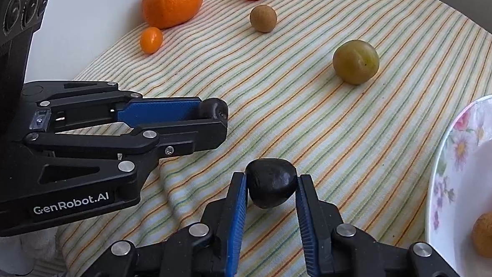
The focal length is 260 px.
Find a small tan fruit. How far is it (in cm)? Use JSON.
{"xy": [263, 17], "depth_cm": 21.8}
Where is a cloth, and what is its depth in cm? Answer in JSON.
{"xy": [367, 141], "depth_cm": 15.1}
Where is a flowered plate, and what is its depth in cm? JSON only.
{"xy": [478, 149], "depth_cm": 11.4}
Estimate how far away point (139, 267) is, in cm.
6.0
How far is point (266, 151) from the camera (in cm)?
15.5
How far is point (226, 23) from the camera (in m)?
0.247
